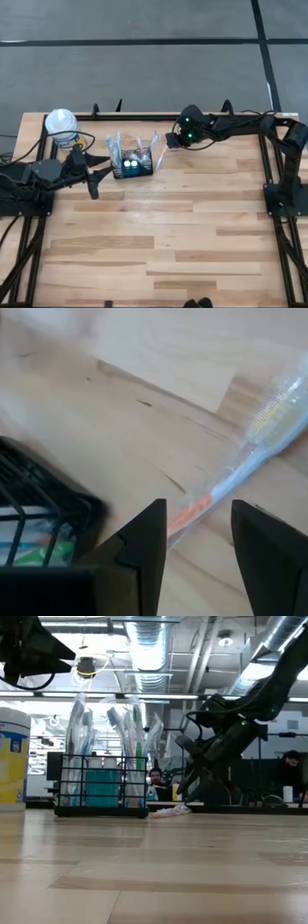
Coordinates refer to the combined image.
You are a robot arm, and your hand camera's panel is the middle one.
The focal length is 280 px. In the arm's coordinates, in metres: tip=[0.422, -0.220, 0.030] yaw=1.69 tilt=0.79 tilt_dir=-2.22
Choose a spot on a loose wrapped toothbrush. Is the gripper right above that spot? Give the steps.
Loose wrapped toothbrush: at (275, 428)
Going straight down, the gripper lands at: (236, 509)
Gap right in the picture ≈ 0.023 m
Gap up in the picture ≈ 0.038 m
Picture right, in the arm's axes = (cos(yaw), sin(yaw)) = (cos(1.69), sin(1.69)) = (-0.119, 0.993)
Picture up, in the arm's axes = (-sin(yaw), cos(yaw)) = (-0.993, -0.119)
Move = gap right × picture right + gap up × picture up = 0.023 × (-0.119, 0.993) + 0.038 × (-0.993, -0.119) = (-0.040, 0.018) m
New position = tip + move = (0.422, -0.220) + (-0.040, 0.018) = (0.382, -0.202) m
Length of the move = √((-0.040)² + 0.018²) = 0.044 m
Lined up (within 0.02 m)? 0.044 ≥ 0.02, so no
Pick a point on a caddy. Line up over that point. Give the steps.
Caddy: at (26, 489)
Going straight down, the gripper lands at: (236, 509)
Gap right in the picture ≈ -0.130 m
Gap up in the picture ≈ 0.013 m
Picture right, in the arm's axes = (cos(yaw), sin(yaw)) = (cos(1.69), sin(1.69)) = (-0.119, 0.993)
Picture up, in the arm's axes = (-sin(yaw), cos(yaw)) = (-0.993, -0.119)
Move = gap right × picture right + gap up × picture up = -0.130 × (-0.119, 0.993) + 0.013 × (-0.993, -0.119) = (0.003, -0.131) m
New position = tip + move = (0.422, -0.220) + (0.003, -0.131) = (0.425, -0.351) m
Length of the move = √(0.003² + (-0.131)²) = 0.131 m
Lined up before moving (within 0.02 m)? 0.131 ≥ 0.02, so no
